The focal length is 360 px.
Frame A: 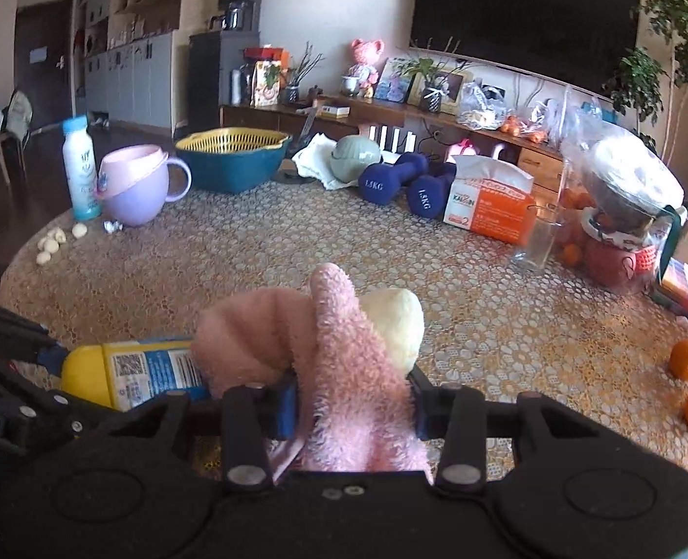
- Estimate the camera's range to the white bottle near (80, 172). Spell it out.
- Sixteen inches
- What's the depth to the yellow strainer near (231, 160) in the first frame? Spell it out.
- Nineteen inches
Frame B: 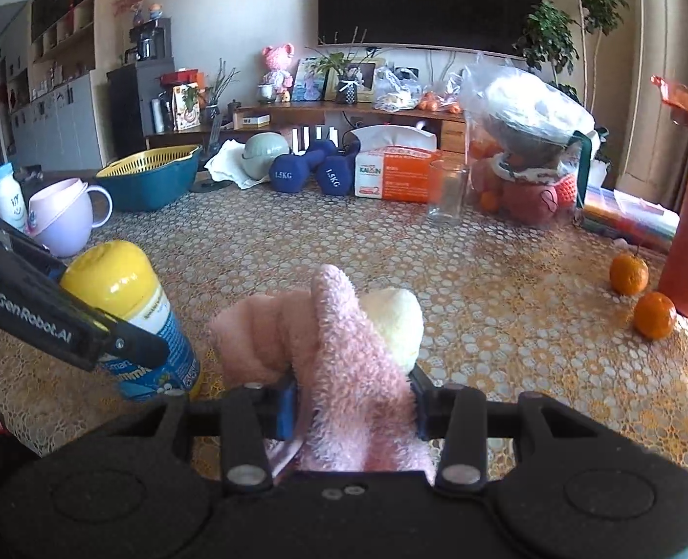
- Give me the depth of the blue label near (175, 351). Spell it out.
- Eight inches
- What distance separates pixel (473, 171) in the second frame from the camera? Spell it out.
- Twenty-one inches
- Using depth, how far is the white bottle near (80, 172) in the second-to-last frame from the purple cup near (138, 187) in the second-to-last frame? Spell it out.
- Five inches
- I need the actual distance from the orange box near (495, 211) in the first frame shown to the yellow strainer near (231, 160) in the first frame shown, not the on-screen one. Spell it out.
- Fifteen inches
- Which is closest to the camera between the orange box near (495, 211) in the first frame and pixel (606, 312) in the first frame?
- Pixel (606, 312) in the first frame
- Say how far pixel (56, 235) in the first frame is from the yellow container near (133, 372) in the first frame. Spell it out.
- Fifteen inches
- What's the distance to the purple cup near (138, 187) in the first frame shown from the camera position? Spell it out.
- Sixteen inches
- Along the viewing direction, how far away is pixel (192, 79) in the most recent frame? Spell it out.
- Eighty-three inches
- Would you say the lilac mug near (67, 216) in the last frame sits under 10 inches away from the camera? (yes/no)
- No
